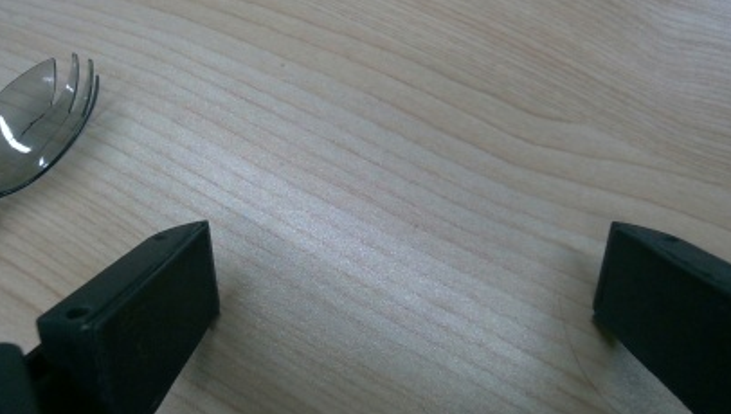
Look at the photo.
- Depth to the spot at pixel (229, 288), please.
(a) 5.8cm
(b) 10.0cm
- b
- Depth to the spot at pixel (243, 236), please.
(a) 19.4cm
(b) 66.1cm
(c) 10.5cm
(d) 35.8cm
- c
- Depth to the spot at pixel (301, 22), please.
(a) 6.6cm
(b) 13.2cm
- b
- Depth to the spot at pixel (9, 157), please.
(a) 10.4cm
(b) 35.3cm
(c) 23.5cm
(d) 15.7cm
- a
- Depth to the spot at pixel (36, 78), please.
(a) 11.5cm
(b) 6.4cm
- a
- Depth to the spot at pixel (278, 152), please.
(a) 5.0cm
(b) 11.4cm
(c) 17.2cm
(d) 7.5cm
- b
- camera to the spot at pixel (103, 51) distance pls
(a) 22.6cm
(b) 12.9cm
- b
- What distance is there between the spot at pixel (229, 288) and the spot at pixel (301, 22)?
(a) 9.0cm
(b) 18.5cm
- a
